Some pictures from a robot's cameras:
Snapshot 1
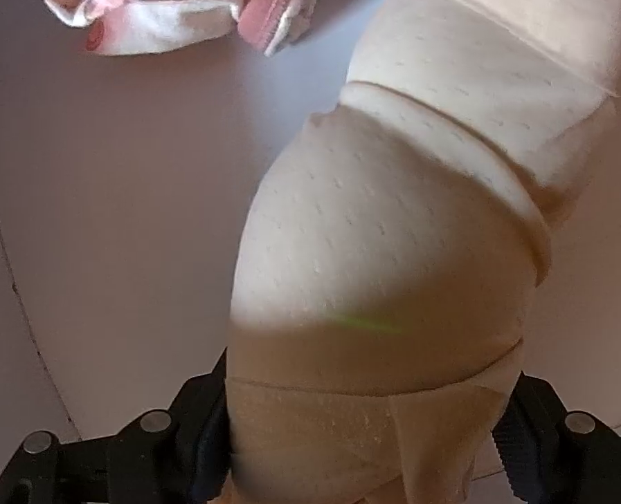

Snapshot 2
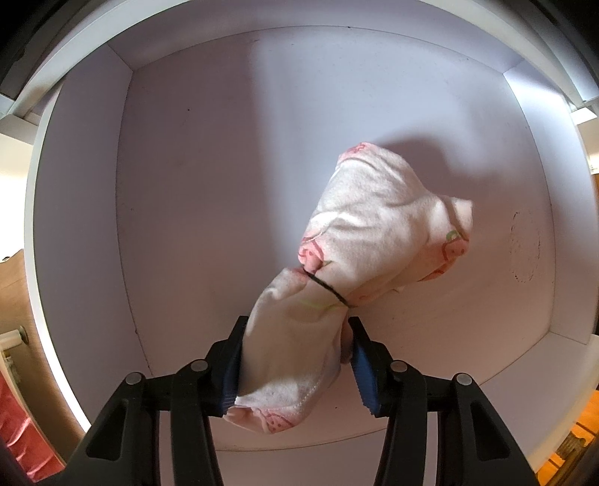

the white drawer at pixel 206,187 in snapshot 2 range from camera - 5.7 in.
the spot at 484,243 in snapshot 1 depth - 2.8 in.
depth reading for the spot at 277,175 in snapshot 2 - 5.7 in.
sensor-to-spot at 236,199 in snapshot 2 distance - 5.7 in.
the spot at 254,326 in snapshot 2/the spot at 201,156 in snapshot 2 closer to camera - The spot at 254,326 in snapshot 2.
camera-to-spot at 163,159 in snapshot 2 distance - 5.6 in.
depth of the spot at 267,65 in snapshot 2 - 5.5 in.
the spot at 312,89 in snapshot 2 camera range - 5.6 in.
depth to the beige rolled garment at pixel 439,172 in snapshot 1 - 2.8 in.
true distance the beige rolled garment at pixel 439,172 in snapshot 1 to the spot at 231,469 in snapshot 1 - 3.1 in.
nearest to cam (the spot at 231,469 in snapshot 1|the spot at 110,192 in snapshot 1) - The spot at 231,469 in snapshot 1.
